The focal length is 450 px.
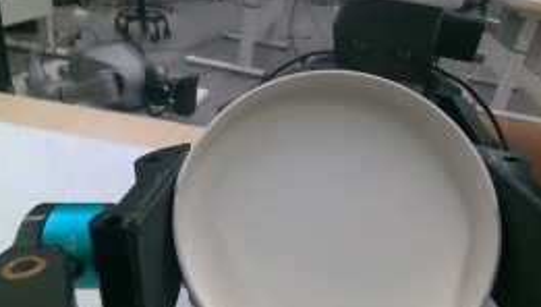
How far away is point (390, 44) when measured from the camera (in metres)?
0.178

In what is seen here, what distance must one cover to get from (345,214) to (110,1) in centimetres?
392.7

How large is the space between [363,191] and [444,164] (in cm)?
1.7

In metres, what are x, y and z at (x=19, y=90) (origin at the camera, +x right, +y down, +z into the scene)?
(-1.104, -0.278, 2.027)

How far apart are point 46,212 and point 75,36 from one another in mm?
3026

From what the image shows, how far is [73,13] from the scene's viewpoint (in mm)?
3105

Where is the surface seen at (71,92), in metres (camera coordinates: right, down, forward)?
(-0.825, -0.253, 1.906)

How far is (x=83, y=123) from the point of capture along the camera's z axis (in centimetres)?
55.8

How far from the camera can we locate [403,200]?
89mm

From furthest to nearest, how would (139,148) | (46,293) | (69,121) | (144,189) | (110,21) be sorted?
(110,21)
(69,121)
(139,148)
(144,189)
(46,293)

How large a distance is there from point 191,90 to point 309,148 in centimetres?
199.0

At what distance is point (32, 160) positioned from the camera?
457 millimetres

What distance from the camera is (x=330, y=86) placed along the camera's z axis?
9.3 centimetres

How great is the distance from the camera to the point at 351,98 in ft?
0.305

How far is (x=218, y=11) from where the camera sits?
4.256 meters

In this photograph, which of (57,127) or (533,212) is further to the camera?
(57,127)

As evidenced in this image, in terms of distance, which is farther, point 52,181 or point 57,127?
point 57,127

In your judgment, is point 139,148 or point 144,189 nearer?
point 144,189

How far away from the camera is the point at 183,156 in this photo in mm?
99

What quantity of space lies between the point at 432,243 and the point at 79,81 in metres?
2.040

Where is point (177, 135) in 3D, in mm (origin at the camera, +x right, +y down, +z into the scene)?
(-114, -21, 560)

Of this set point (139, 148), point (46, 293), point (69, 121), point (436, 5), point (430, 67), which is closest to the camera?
point (46, 293)
